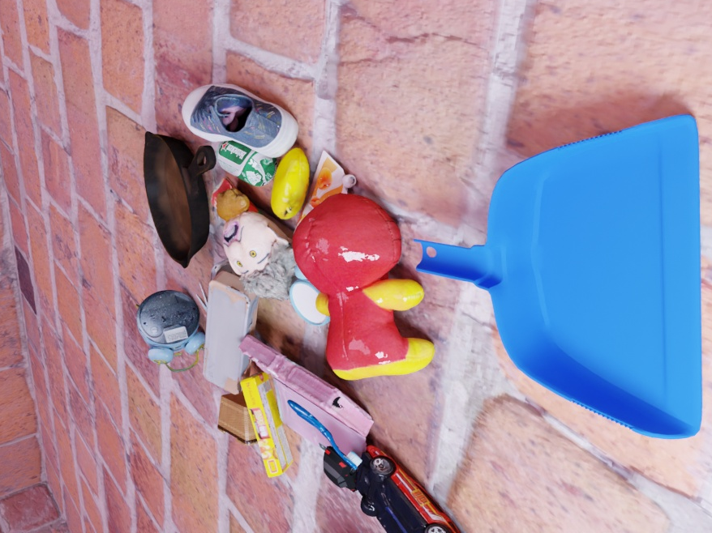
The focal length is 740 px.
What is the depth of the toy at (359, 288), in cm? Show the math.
Edge pixels: (334, 195), (391, 374)
Actual size ~ 21.4 cm
Size in pixels = sqrt((391 - 334)**2 + (374 - 195)**2) = 188 px
Distance from the camera = focal length * actual size / size in pixels = 740 * 21.4 / 188 = 84.2 cm
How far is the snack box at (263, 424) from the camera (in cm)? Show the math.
Edge pixels: (252, 375), (282, 474)
Actual size ~ 16.1 cm
Size in pixels = sqrt((282 - 252)**2 + (474 - 375)**2) = 103 px
Distance from the camera = focal length * actual size / size in pixels = 740 * 16.1 / 103 = 115.7 cm
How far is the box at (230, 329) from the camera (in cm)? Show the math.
Edge pixels: (234, 274), (223, 390)
Actual size ~ 18.2 cm
Size in pixels = sqrt((234 - 223)**2 + (390 - 274)**2) = 117 px
Distance from the camera = focal length * actual size / size in pixels = 740 * 18.2 / 117 = 115.1 cm
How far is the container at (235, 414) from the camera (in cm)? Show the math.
Edge pixels: (227, 394), (244, 443)
Actual size ~ 8.7 cm
Size in pixels = sqrt((244 - 227)**2 + (443 - 394)**2) = 52 px
Distance from the camera = focal length * actual size / size in pixels = 740 * 8.7 / 52 = 123.8 cm
